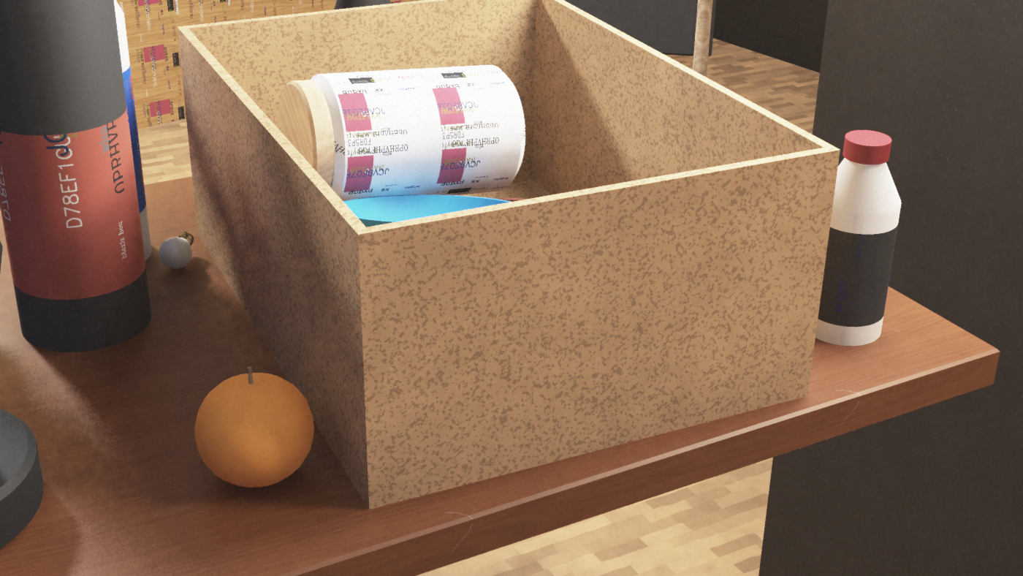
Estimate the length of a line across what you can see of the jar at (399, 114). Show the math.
Actual size ≈ 8.3 cm
Edges: (397, 70), (404, 194)
Apparent size = √((404 - 397)² + (194 - 70)²) = 124 px
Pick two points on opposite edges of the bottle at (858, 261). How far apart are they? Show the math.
Actual size ≈ 14.8 cm
Edges: (848, 345), (876, 131)
Apparent size = √((876 - 848)² + (345 - 131)²) = 216 px
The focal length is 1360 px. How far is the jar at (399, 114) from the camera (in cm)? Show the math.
Distance from the camera = focal length · actual size / apparent size = 1360 · 8.3 / 124 = 91.0 cm
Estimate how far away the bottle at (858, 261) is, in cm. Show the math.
Distance from the camera = focal length · actual size / apparent size = 1360 · 14.8 / 216 = 93.2 cm
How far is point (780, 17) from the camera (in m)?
4.428
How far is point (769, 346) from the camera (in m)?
0.848
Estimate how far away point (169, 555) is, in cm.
72.7
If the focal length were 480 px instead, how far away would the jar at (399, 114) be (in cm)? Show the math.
Distance from the camera = focal length · actual size / apparent size = 480 · 8.3 / 124 = 32.1 cm
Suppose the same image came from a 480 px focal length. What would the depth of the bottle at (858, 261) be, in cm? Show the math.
Distance from the camera = focal length · actual size / apparent size = 480 · 14.8 / 216 = 32.9 cm
